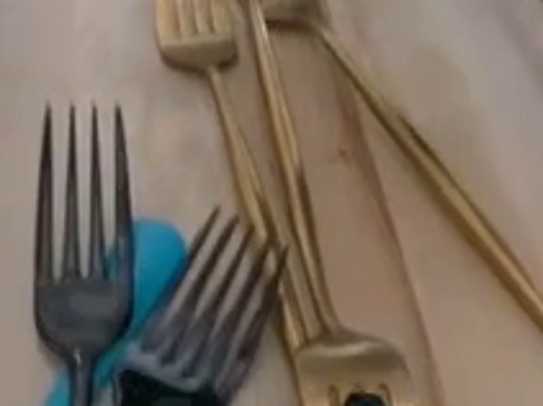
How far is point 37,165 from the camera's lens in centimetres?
24.6

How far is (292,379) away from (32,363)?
65 millimetres

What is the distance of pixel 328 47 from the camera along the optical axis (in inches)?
11.92

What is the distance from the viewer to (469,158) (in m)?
0.275

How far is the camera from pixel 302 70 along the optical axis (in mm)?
293

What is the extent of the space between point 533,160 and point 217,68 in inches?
4.22

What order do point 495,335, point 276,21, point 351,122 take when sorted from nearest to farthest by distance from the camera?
point 495,335
point 351,122
point 276,21

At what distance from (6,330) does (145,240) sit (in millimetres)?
45

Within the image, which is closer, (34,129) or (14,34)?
(34,129)

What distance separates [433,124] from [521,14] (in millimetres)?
79

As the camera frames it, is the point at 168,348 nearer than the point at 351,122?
Yes

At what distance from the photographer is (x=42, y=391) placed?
196mm

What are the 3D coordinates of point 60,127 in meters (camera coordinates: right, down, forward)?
(-0.066, -0.023, 0.258)

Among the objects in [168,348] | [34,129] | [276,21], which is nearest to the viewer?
[168,348]

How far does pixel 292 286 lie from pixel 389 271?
30mm

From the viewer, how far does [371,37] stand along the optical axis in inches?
12.26

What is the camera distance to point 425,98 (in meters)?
0.292

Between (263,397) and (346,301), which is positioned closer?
(263,397)

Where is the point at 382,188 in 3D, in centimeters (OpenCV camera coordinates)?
(3.3, -0.4, 26.1)

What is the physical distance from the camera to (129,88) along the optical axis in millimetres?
274

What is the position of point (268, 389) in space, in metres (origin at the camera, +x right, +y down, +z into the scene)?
(-0.001, 0.047, 0.207)

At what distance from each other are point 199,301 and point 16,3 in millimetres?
143

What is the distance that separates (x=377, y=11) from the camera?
1.054 ft
